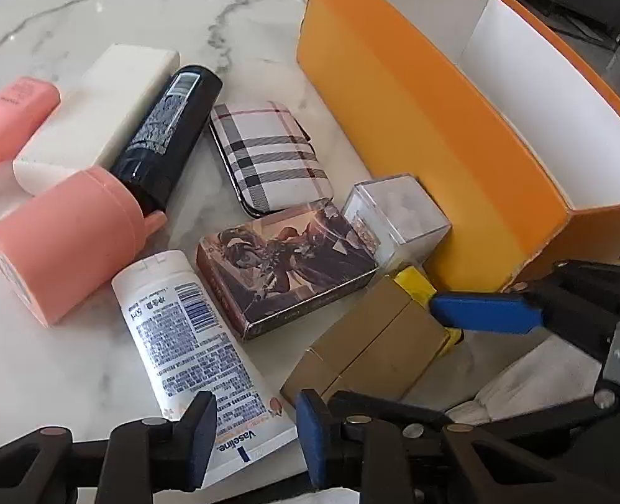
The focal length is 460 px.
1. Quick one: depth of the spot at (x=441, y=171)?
Looks like 0.233 metres.
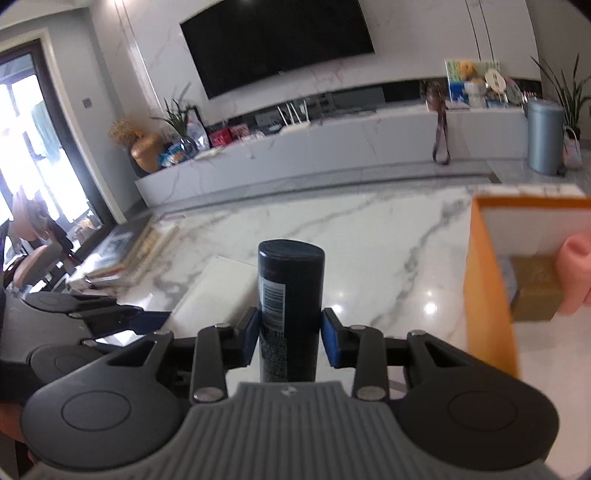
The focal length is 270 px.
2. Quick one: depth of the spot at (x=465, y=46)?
Looks like 1.064 metres.
